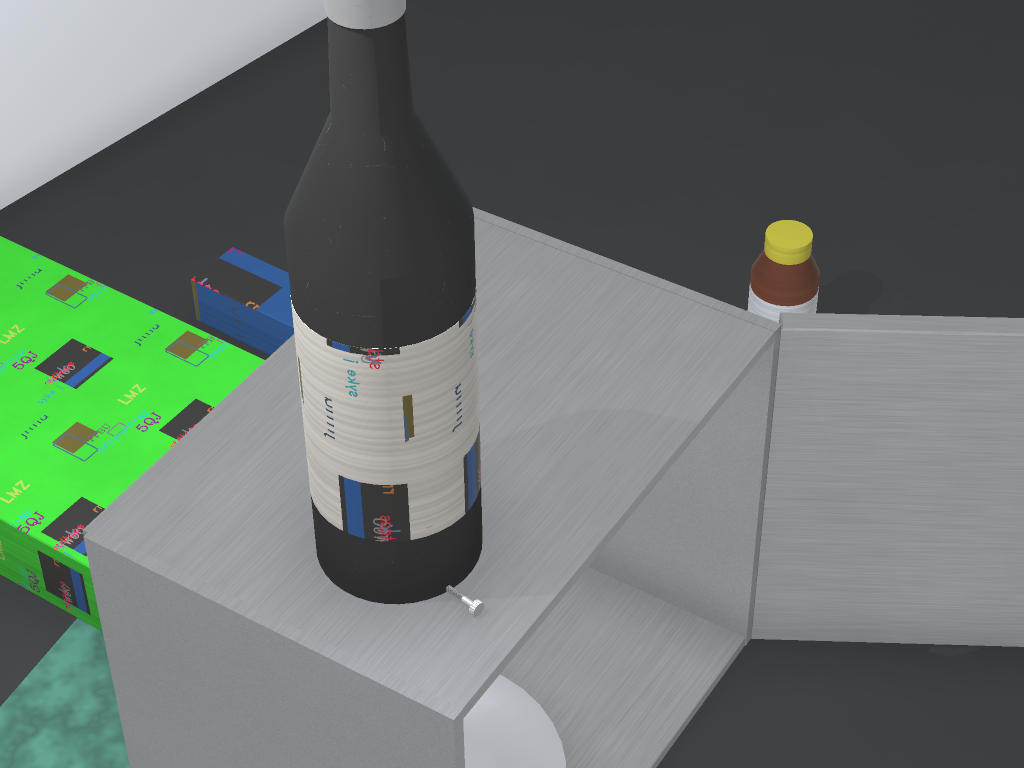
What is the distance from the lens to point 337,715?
961 millimetres

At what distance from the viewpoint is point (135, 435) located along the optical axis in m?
1.312

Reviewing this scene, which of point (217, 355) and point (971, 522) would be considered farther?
point (217, 355)

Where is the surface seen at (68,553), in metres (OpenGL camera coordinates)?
(-0.254, -0.097, -1.239)

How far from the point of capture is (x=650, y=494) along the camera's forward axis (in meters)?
1.223

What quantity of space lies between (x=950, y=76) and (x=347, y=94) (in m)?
0.978

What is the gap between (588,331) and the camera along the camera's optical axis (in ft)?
3.602

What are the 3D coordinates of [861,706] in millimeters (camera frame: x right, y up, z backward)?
(197, -182, -1222)

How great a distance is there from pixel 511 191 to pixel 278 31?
271 millimetres

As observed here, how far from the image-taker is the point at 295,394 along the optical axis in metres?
1.064

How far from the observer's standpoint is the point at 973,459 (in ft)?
3.780

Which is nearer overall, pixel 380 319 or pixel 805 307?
pixel 380 319

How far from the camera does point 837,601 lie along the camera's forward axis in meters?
1.231

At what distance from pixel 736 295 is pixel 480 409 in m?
0.476

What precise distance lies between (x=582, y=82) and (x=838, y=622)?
59.5 cm

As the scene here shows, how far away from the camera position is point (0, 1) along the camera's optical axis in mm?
1486

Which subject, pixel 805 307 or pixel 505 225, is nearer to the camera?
pixel 505 225
